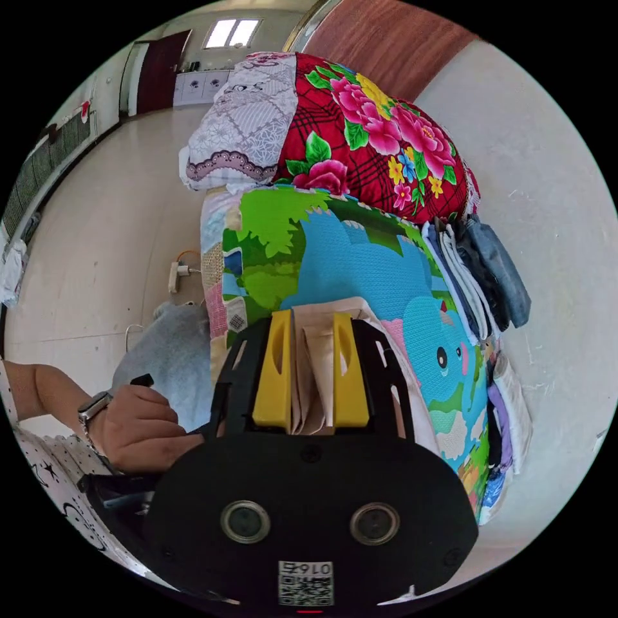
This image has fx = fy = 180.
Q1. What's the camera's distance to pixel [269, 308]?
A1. 234 mm

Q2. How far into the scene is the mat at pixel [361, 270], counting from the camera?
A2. 317 mm

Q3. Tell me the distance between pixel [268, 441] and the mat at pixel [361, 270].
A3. 312 mm

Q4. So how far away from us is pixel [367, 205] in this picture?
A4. 399 mm

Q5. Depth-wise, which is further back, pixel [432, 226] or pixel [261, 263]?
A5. pixel [432, 226]

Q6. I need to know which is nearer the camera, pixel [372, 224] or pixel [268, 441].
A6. pixel [268, 441]

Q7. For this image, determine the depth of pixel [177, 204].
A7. 856 mm

